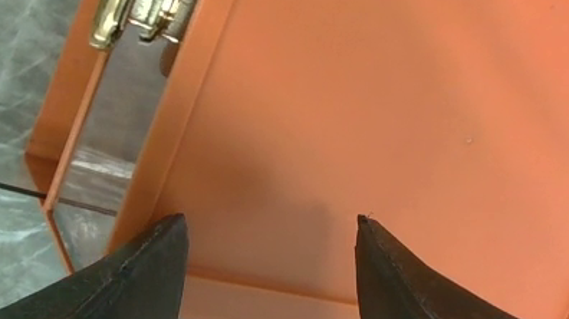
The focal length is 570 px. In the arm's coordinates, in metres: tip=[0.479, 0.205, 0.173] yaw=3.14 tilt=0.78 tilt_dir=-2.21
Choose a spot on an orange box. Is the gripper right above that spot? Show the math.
Orange box: at (420, 62)
Where the gripper would land: (247, 215)
Gap right in the image ≈ 0.062 m
Gap up in the image ≈ 0.039 m
Image right, in the arm's axes = (cos(yaw), sin(yaw)) = (cos(3.14), sin(3.14)) = (-1.000, 0.002)
Image up, in the arm's axes = (-sin(yaw), cos(yaw)) = (-0.002, -1.000)
Move = gap right · image right + gap up · image up = 0.062 · (-1.000, 0.002) + 0.039 · (-0.002, -1.000) = (-0.062, -0.039) m
New position = tip + move = (0.479, 0.205) + (-0.062, -0.039) = (0.417, 0.166) m
Distance to move = √((-0.062)² + (-0.039)²) = 0.073 m
Lined up (within 0.02 m)? 0.073 ≥ 0.02, so no
